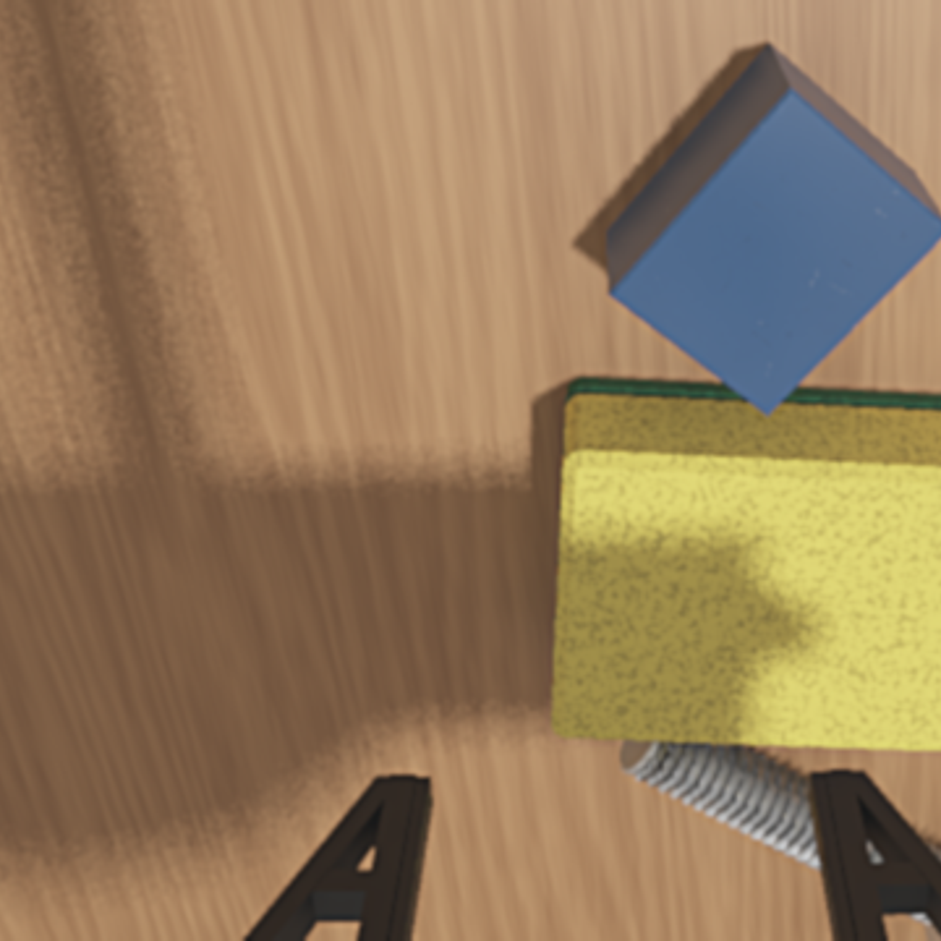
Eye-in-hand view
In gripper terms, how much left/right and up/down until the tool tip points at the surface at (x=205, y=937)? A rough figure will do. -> Correction is 4 inches to the left and 5 inches down.
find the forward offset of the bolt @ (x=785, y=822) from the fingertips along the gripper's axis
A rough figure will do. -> That'd be 3 inches.
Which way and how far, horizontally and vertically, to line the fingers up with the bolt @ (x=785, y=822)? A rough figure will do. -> 1 inch to the right and 3 inches down, then it's aligned.
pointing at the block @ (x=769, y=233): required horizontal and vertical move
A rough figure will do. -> 1 inch to the right and 2 inches up, then it's aligned.
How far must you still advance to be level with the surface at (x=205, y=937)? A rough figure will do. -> Around 4 inches forward.
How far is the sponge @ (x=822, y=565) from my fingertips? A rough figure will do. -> Around 3 inches, I'd say.
